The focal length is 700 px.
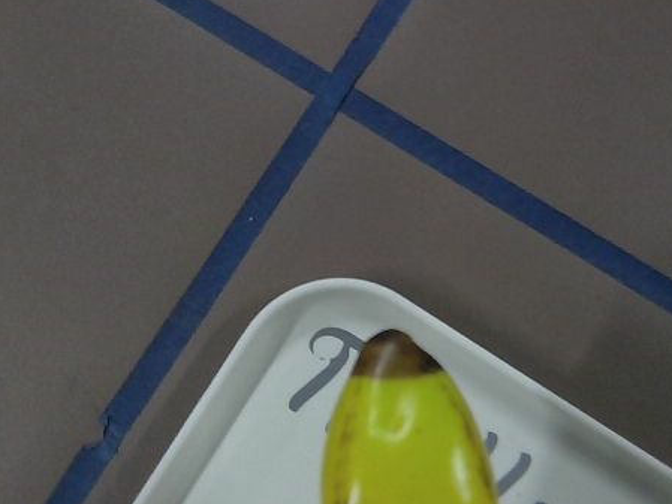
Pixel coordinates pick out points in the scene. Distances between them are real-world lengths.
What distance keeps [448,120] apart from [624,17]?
6.9 centimetres

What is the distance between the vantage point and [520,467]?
20.3 centimetres

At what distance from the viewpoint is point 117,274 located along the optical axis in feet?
0.72

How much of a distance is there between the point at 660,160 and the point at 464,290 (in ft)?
0.25

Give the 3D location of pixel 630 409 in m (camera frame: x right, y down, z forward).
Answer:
(0.089, 0.048, 0.208)

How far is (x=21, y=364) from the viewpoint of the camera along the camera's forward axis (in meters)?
0.21

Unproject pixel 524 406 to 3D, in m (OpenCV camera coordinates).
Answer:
(0.056, 0.046, 0.205)

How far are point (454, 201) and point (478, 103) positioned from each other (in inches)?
1.31

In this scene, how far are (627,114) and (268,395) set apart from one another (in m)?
0.14

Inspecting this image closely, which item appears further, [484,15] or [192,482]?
[484,15]

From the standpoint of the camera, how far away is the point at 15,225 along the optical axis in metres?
0.22

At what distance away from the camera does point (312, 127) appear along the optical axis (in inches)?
8.85

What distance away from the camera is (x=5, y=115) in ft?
0.75

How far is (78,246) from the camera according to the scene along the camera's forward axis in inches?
8.70

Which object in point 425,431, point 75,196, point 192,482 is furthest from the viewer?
point 75,196

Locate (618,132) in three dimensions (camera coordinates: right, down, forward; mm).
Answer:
(91, -39, 223)

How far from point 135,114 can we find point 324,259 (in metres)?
0.08

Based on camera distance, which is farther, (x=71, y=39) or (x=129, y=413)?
(x=71, y=39)

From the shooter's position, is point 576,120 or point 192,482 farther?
point 576,120

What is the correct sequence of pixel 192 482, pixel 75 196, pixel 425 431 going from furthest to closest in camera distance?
pixel 75 196, pixel 192 482, pixel 425 431

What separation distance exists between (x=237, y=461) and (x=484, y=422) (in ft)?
0.24

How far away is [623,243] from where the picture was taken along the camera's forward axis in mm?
217

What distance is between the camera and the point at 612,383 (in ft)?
0.69
